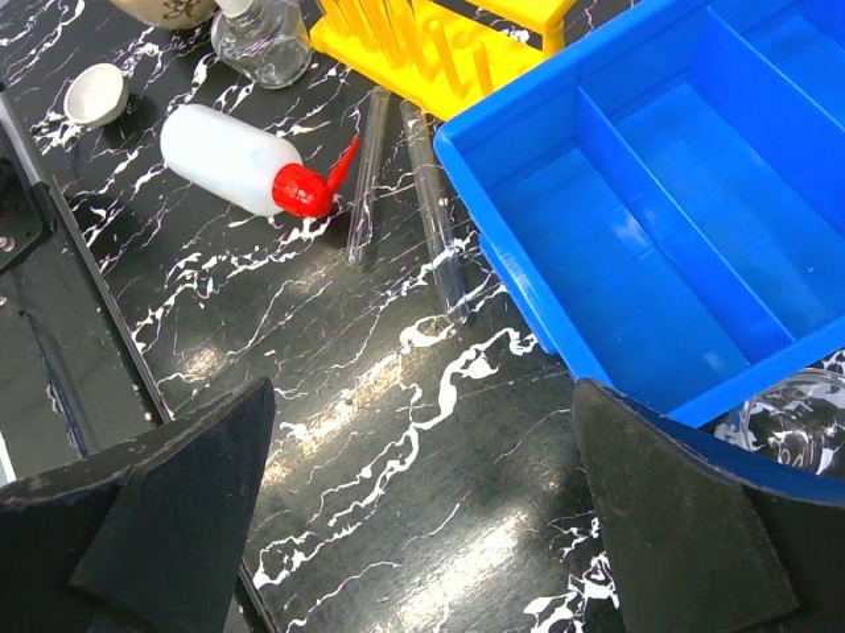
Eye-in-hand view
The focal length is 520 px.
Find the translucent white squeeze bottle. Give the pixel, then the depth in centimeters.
<218, 139>, 37.6cm
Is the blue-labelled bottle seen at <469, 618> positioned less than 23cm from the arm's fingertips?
No blue-labelled bottle in view, so I can't say.
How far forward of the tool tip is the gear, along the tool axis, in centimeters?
I'd need a view that shows the gear, and this one doesn't.
